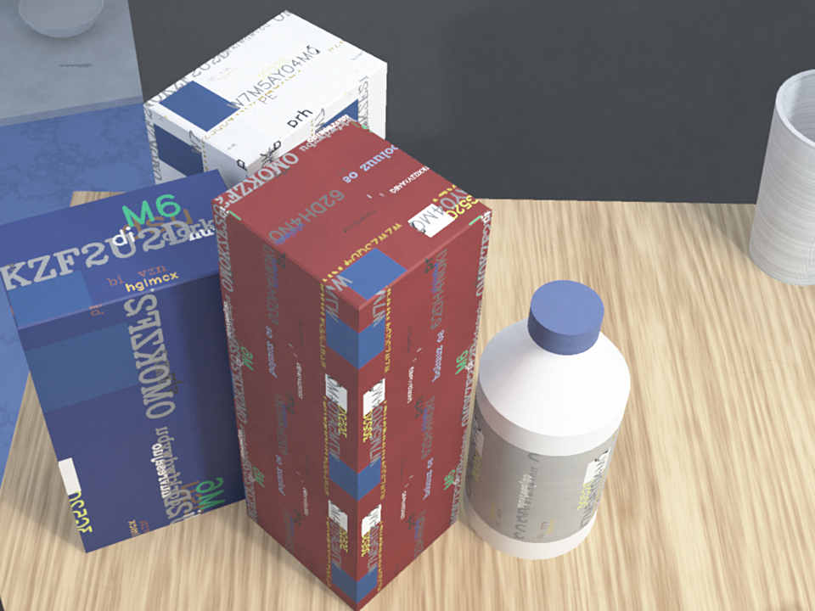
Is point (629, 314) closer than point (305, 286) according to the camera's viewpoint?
No

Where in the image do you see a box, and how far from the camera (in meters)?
[351,350], 0.435 meters

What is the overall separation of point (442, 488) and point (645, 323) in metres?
0.19

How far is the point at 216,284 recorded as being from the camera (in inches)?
19.45

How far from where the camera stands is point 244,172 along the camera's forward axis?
0.52 meters

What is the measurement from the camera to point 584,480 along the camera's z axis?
55.2 centimetres

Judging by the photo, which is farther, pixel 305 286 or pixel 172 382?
pixel 172 382

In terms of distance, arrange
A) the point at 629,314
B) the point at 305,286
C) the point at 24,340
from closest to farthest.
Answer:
the point at 305,286
the point at 24,340
the point at 629,314

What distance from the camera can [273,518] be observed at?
581mm

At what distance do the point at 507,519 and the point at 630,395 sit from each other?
12.4 centimetres

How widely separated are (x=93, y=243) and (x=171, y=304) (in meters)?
0.04

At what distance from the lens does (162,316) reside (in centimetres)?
49.4

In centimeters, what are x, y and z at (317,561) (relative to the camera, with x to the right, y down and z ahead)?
(-4.1, 11.7, 57.1)

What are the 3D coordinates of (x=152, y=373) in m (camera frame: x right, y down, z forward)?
(-0.105, 0.028, 0.516)

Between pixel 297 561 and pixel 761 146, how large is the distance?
0.66m

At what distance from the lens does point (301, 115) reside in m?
0.54

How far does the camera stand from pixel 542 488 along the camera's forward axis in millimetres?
549

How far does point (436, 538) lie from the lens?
599 mm
